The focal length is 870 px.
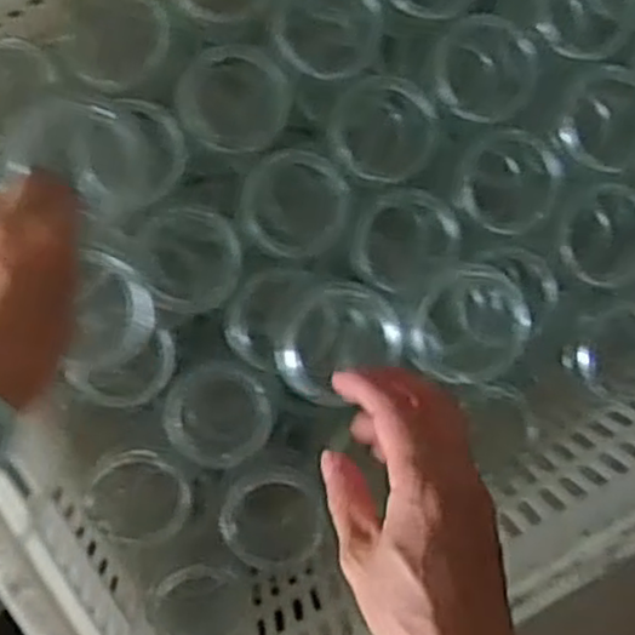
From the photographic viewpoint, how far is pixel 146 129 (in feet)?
1.61

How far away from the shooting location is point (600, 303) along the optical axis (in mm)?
582

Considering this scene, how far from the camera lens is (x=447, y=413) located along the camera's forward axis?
385 mm

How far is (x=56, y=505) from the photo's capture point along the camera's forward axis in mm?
511

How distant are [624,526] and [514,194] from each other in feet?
0.74

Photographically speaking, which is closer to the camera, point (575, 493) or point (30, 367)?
point (30, 367)

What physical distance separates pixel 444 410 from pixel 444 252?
6.44 inches

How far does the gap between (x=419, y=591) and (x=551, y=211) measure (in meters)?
0.28

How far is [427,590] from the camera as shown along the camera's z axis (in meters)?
0.34

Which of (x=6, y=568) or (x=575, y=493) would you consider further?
(x=575, y=493)

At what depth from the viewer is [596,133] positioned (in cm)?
58.3

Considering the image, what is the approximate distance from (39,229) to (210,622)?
332 millimetres

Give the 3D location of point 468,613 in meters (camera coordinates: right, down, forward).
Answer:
(0.057, 0.114, 0.347)

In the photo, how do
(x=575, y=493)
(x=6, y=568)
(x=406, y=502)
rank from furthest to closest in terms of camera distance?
(x=575, y=493) → (x=6, y=568) → (x=406, y=502)

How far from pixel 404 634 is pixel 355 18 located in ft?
1.23

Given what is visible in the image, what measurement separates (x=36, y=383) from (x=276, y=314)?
185 mm

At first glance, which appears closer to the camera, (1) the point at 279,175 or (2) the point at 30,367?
(2) the point at 30,367

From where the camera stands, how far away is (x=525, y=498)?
52.5 centimetres

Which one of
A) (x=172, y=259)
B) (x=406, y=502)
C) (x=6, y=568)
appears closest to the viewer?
(x=406, y=502)

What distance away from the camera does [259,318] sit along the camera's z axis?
1.700 feet

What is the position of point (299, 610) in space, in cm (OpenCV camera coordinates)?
(-1.2, 18.1, 54.9)

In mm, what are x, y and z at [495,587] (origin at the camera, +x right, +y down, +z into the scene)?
(71, 108, 364)

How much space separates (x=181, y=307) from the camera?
1.717 ft
